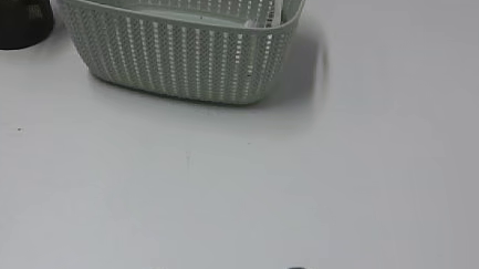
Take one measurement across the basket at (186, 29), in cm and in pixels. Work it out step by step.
Actual span ~ 18.2 cm
Edge pixels: (69, 31), (294, 31)
Span in pixels = 294 - 69 = 225 px
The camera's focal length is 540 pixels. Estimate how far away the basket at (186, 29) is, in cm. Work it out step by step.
Depth = focal length * actual span / span in pixels = 540 * 18.2 / 225 = 43.7 cm
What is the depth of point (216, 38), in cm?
40.8
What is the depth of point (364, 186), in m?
0.427
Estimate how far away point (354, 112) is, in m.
0.478
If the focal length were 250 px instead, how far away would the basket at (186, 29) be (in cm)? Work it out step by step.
Depth = focal length * actual span / span in pixels = 250 * 18.2 / 225 = 20.2 cm
